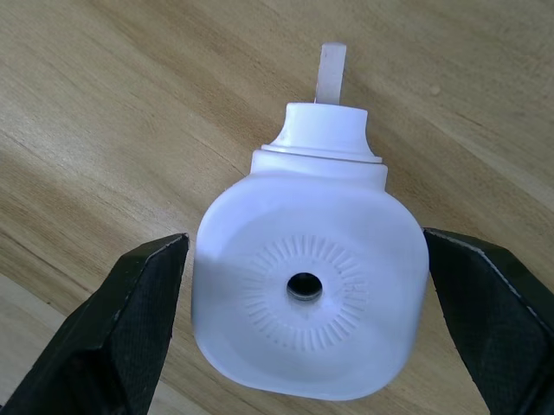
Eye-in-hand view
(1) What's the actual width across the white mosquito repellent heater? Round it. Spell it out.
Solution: Five centimetres.
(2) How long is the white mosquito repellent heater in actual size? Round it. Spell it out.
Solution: Eight centimetres.
